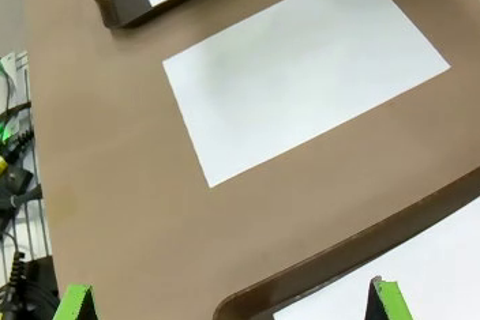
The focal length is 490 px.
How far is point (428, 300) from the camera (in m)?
0.387
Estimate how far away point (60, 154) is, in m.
0.623
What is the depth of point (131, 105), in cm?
62.1
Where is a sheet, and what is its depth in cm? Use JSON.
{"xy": [325, 55], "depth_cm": 55.8}
